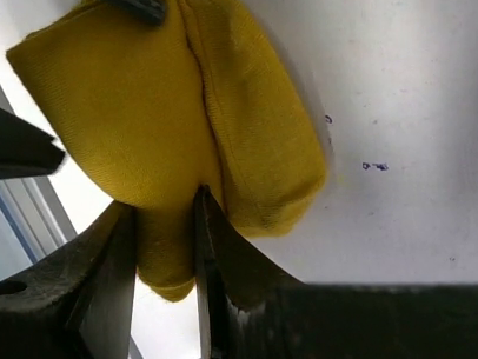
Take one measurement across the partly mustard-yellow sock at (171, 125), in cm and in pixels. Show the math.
Physical span ≈ 6.0 cm
Edge pixels: (88, 176), (279, 60)
Apparent span = sqrt((279 - 88)^2 + (176 - 60)^2) = 223 px
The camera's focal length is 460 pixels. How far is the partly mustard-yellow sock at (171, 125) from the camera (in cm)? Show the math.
Depth = focal length * physical span / apparent span = 460 * 6.0 / 223 = 12.4 cm
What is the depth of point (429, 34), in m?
0.091
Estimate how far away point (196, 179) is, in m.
0.135
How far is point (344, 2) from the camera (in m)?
0.098
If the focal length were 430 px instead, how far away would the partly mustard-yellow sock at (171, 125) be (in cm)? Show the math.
Depth = focal length * physical span / apparent span = 430 * 6.0 / 223 = 11.6 cm
